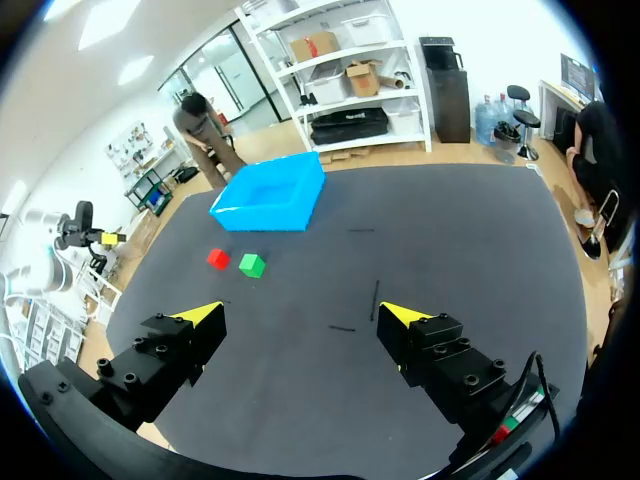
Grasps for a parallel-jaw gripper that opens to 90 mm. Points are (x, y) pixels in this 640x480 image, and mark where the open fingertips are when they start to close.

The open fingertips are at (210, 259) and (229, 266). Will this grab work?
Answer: Yes

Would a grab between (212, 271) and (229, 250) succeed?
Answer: Yes

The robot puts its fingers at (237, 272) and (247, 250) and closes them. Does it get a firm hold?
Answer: No

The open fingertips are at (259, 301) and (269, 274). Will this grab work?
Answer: No

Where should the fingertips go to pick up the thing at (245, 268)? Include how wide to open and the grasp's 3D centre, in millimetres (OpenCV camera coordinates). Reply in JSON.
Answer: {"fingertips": [[248, 285], [260, 252]], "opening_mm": 70, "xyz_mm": [-97, 64, 369]}

